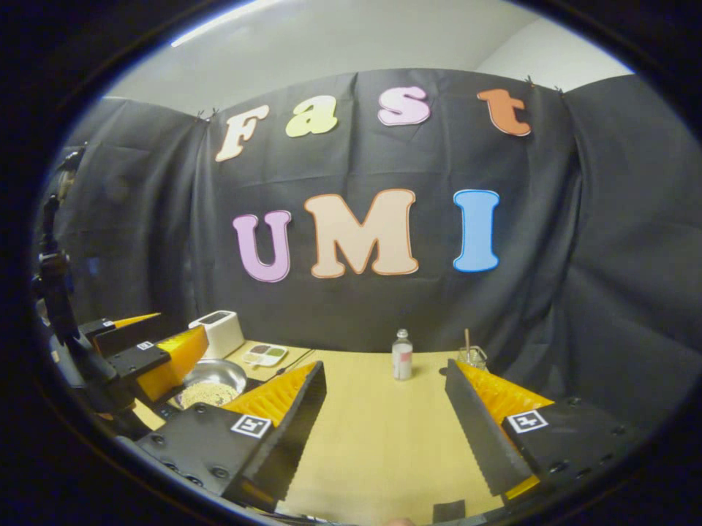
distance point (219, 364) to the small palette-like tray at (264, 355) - 266 mm
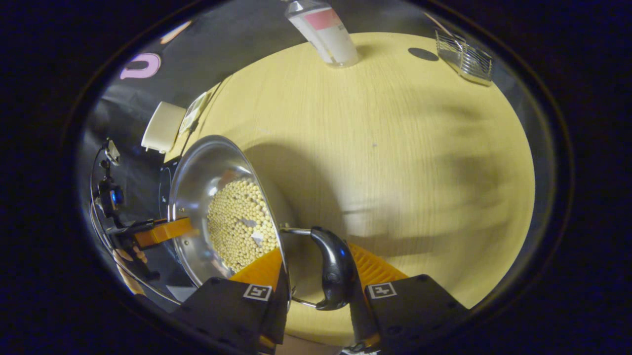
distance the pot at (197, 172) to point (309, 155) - 177 mm
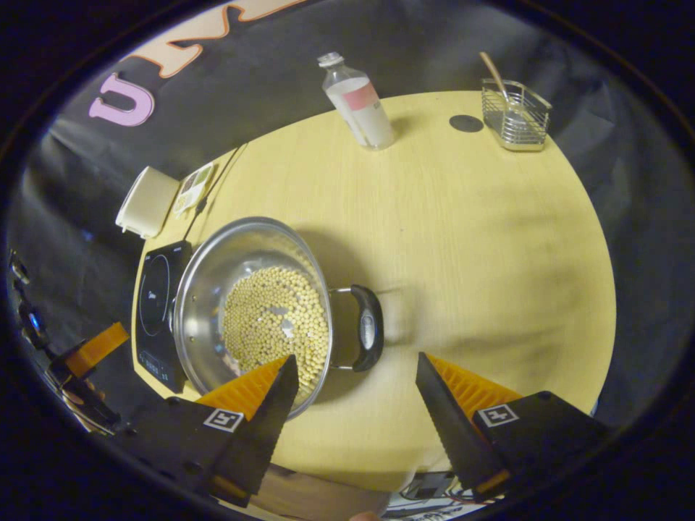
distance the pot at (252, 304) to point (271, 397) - 241 mm
